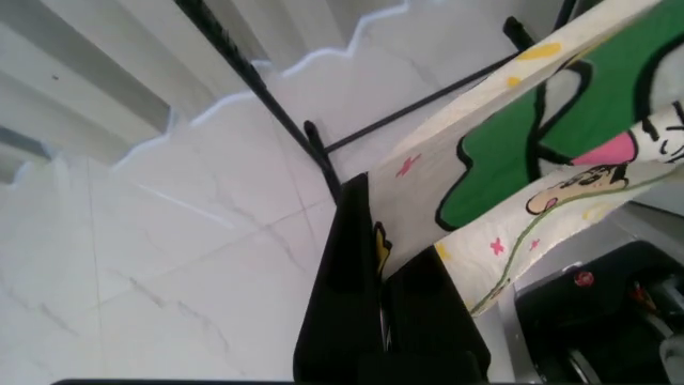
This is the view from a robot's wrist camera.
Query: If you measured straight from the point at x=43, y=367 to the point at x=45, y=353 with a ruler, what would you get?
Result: A straight line from the point at x=43, y=367 to the point at x=45, y=353 would be 4.1 cm long.
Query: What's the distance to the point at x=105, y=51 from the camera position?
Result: The z-distance from the camera to the point at x=105, y=51 is 98.6 cm.
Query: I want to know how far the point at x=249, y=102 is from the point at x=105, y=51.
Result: A straight line from the point at x=249, y=102 to the point at x=105, y=51 would be 44.3 cm long.
